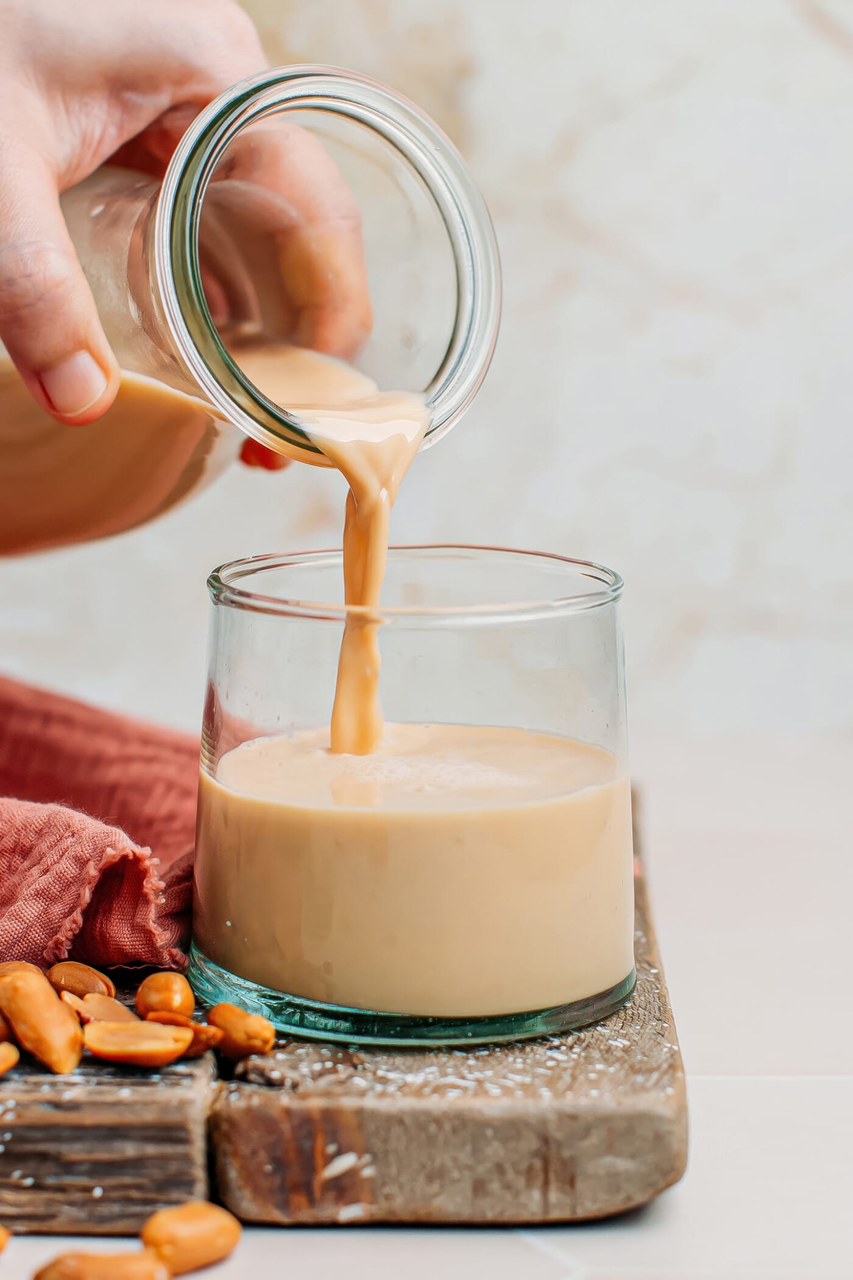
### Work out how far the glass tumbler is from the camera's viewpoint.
about 364 millimetres

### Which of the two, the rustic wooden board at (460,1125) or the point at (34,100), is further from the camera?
the point at (34,100)

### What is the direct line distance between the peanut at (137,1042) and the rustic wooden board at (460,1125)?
about 59 millimetres

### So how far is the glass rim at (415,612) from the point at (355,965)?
about 64 millimetres

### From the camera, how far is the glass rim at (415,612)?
about 368 millimetres

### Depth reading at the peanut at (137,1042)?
about 358 millimetres

